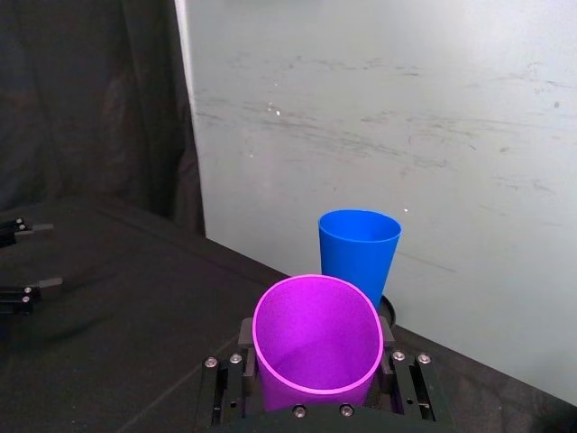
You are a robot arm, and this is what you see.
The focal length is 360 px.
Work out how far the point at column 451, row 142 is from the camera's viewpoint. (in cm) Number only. 58.1
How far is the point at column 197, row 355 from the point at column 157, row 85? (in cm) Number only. 72.6
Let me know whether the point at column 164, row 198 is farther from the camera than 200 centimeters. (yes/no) No.
